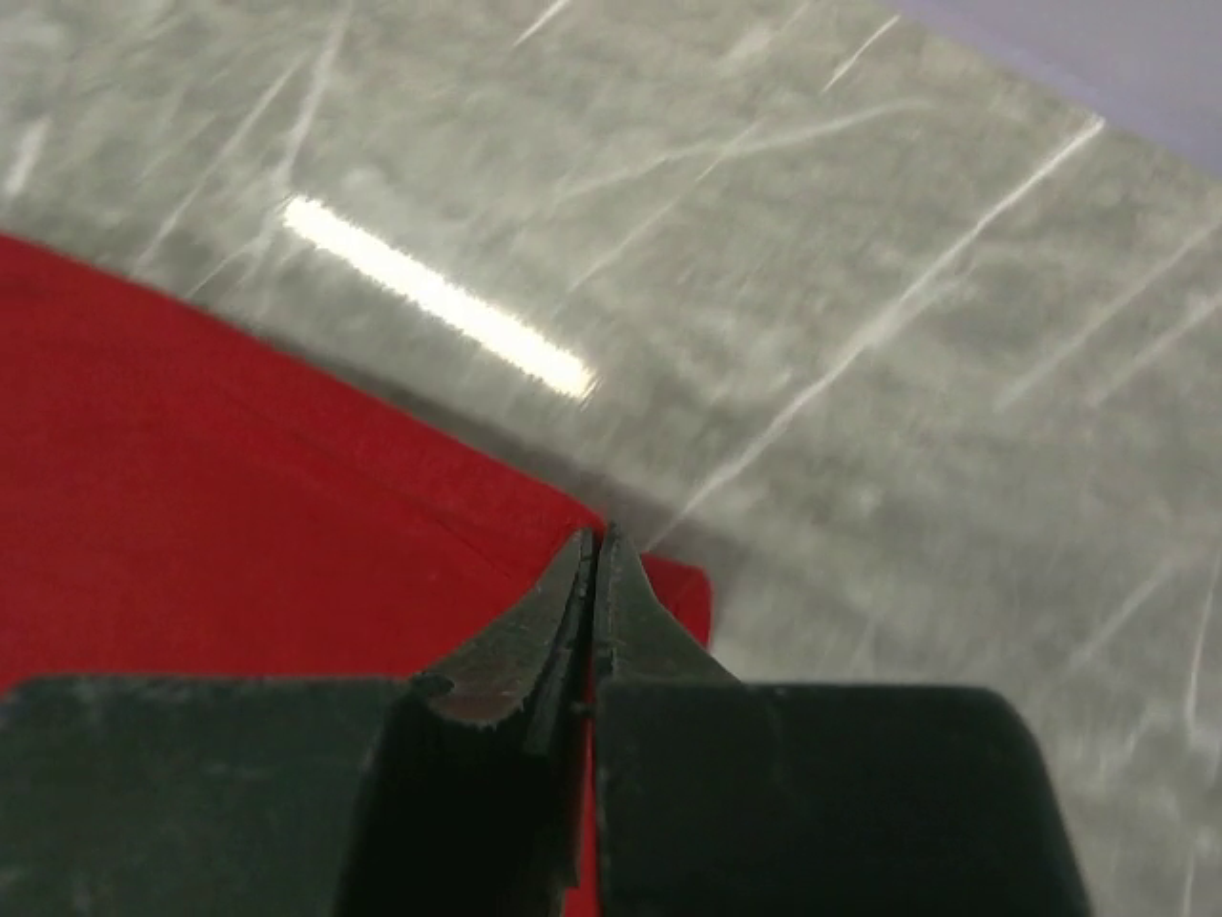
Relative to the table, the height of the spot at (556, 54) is 0.0 inches.
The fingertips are 3.6 inches off the table.
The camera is 9.4 inches above the table.
